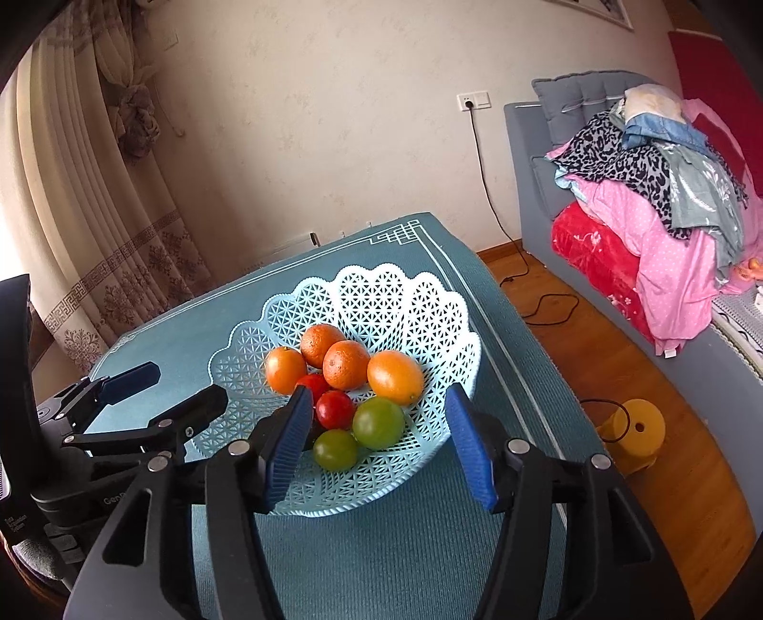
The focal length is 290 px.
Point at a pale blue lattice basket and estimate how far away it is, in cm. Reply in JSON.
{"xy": [381, 296], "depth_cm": 26.1}
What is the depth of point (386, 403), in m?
0.175
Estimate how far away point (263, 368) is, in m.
0.252
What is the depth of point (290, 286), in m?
0.417
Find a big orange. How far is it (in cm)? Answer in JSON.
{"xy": [284, 370], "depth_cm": 22.2}
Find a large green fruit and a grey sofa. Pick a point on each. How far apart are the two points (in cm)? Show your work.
Large green fruit: at (377, 423), depth ≈ 16.8 cm
Grey sofa: at (533, 143), depth ≈ 113.0 cm
Difference across the image ≈ 120.3 cm
Depth difference = 113.0 - 16.8 = 96.2 cm
Straight-line distance = √(difference across the image² + depth difference²) = √(120.3² + 96.2²) = 154.0 cm
